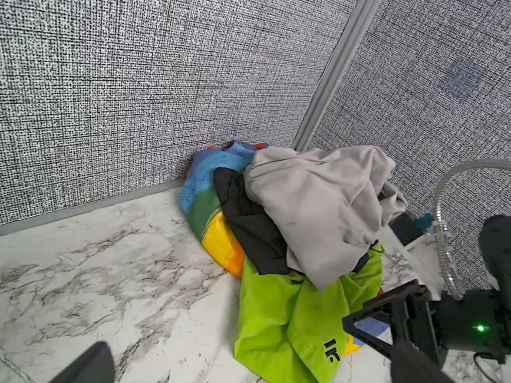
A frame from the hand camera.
sideways offset the rainbow-striped cloth at pixel <200, 202> vs gripper
No need to be exact.
About 8 centimeters left.
Tell me the sideways offset of the lime-green cloth at pixel <290, 343> relative to the end effector. No need to be exact.
It's 6 centimeters right.
Which way is the black garment at pixel <255, 231> from the gripper, left or right?
It's right for the black garment at pixel <255, 231>.
